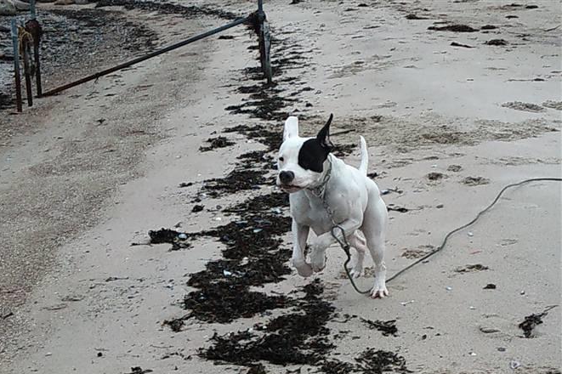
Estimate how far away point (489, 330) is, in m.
4.664
